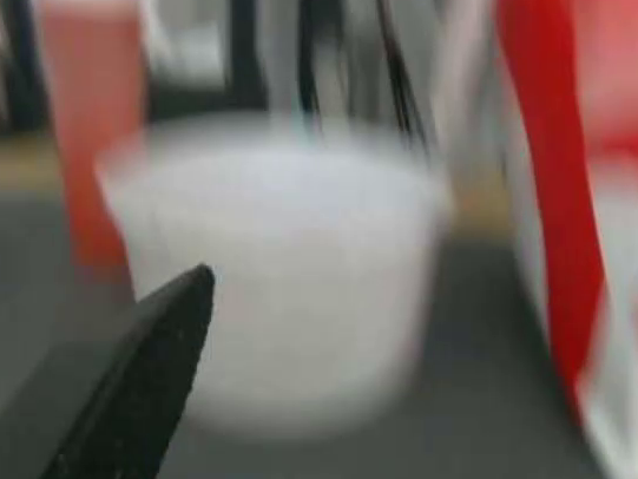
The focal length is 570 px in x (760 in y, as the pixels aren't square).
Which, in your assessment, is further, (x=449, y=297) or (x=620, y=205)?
(x=449, y=297)

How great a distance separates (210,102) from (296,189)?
33.3cm

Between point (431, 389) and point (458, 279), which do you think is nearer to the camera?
point (431, 389)

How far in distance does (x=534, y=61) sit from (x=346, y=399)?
194 mm

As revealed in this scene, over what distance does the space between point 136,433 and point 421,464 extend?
266 mm

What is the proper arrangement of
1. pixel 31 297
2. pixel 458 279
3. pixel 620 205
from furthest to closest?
pixel 458 279 > pixel 31 297 > pixel 620 205

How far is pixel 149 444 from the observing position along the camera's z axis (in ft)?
0.326

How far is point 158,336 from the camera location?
10.2 centimetres

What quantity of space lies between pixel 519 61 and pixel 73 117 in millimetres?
349

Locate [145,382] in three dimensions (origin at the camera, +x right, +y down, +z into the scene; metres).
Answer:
(-0.028, 0.017, 0.097)

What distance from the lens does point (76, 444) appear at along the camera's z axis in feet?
0.261

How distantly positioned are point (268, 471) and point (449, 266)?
30.6cm

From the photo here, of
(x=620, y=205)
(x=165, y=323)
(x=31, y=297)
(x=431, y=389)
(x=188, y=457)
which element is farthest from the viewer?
(x=31, y=297)

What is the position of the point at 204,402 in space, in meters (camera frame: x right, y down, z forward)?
(-0.066, 0.072, 0.351)

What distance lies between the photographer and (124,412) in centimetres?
9.1

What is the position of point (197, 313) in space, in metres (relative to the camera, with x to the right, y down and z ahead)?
(-0.023, 0.011, 0.117)

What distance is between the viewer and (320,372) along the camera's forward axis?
1.107 feet

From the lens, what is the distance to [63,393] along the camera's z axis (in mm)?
86

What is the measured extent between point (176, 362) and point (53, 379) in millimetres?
23

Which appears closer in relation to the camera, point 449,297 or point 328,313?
point 328,313

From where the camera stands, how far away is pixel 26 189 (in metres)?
0.739

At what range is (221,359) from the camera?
33.1cm

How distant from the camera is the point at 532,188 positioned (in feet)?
1.161
